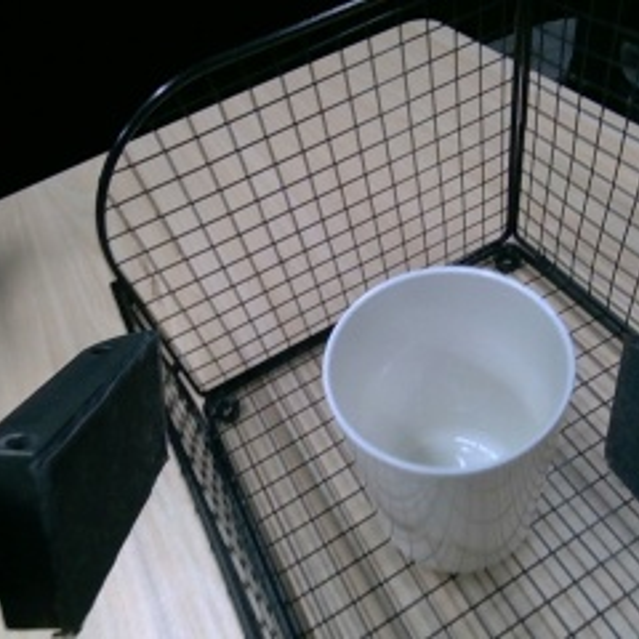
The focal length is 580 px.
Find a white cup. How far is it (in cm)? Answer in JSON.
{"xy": [451, 406], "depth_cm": 24.0}
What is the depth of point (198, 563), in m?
0.257
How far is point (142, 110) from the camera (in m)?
0.196
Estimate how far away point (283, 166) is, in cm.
43.7
